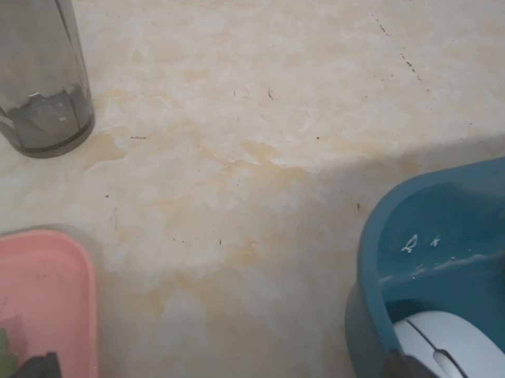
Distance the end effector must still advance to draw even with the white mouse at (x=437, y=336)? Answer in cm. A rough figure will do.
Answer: 4cm along the approach axis.
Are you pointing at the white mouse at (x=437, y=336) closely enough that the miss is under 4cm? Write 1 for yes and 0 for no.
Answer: 0
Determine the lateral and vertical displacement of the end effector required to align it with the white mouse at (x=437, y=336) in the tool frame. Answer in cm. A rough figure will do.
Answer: The gripper should go 9cm to the right and 4cm down.
